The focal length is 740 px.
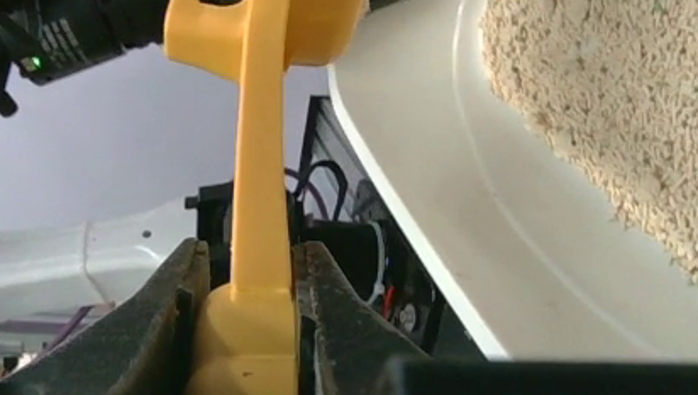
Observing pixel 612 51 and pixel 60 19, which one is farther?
pixel 60 19

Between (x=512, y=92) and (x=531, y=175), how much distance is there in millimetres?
62

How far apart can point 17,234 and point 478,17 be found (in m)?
0.369

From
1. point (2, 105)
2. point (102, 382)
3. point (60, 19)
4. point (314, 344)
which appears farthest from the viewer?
point (2, 105)

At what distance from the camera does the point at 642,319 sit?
264 millimetres

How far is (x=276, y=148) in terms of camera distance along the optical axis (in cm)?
13.4

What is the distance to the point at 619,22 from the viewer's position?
302mm

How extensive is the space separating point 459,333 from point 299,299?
0.344 meters

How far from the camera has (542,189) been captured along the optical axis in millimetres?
328

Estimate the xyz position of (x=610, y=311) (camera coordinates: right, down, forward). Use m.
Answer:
(0.092, 0.040, 0.268)

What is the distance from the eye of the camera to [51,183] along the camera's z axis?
81.0 cm

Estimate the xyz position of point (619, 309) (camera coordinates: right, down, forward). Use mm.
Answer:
(95, 39, 270)

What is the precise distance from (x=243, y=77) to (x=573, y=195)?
212 millimetres

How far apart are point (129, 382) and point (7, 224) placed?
828mm

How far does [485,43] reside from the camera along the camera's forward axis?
0.394 meters

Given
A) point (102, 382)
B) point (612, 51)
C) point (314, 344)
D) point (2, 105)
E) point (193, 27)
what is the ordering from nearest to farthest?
1. point (102, 382)
2. point (314, 344)
3. point (193, 27)
4. point (612, 51)
5. point (2, 105)

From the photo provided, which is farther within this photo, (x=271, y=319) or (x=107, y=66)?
(x=107, y=66)

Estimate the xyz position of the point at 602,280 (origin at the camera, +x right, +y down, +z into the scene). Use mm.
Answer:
(94, 31, 284)

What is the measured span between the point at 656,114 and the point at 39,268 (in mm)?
415

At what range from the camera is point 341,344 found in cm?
9.0

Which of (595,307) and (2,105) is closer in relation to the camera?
(595,307)

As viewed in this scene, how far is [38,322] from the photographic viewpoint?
1.897ft

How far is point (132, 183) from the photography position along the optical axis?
831 millimetres
